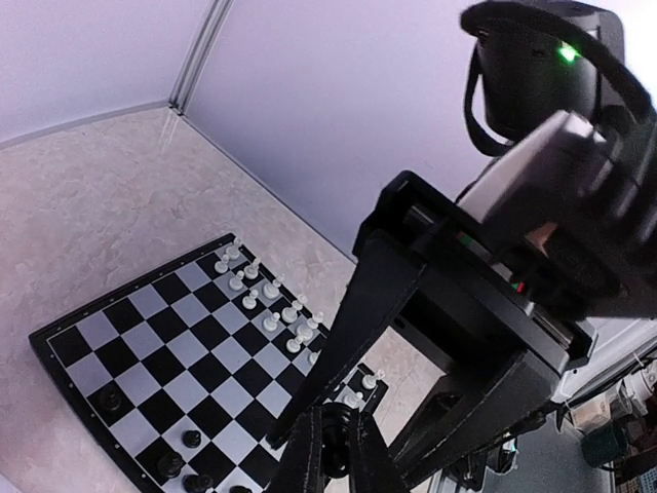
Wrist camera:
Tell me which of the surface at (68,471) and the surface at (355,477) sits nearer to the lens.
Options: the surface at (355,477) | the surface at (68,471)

the surface at (355,477)

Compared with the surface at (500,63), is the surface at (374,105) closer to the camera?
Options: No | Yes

No

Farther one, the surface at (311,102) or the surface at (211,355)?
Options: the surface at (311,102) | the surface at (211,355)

the surface at (311,102)

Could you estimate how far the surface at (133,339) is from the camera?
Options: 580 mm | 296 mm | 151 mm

296 mm

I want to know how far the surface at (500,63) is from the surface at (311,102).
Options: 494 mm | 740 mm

494 mm

